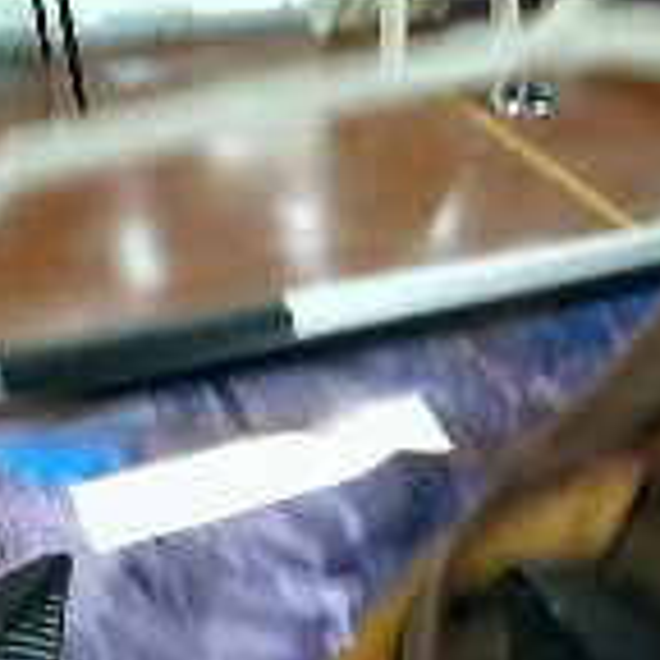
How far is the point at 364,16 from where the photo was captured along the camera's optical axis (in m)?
3.66

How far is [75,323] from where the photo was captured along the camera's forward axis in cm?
215.2

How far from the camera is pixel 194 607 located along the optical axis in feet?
2.51

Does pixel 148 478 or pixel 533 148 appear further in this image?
pixel 533 148

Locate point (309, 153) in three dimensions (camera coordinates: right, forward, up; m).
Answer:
(-0.054, 2.870, 0.455)

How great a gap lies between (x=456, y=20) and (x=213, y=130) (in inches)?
45.82

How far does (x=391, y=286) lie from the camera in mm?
1128

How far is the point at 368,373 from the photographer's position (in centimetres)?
101.5

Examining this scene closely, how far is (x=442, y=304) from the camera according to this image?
112.1 cm

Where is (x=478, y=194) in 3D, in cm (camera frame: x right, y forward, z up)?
(36.0, 274.0, 32.8)

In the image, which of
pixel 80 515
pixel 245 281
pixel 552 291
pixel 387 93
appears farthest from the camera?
pixel 387 93

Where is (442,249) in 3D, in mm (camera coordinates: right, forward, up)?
(249, 2500, 178)

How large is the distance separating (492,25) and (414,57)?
0.39 m

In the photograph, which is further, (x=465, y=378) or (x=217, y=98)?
(x=217, y=98)

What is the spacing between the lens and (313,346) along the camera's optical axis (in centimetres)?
105.6

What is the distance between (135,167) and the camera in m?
2.74

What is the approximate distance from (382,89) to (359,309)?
2240 mm

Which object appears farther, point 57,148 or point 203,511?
point 57,148

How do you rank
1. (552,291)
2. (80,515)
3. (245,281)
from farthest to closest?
(245,281)
(552,291)
(80,515)

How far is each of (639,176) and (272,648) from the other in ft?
7.79

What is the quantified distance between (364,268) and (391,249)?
0.368 feet

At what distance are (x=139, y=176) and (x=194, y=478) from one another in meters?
1.93

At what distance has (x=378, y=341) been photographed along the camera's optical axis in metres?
1.08
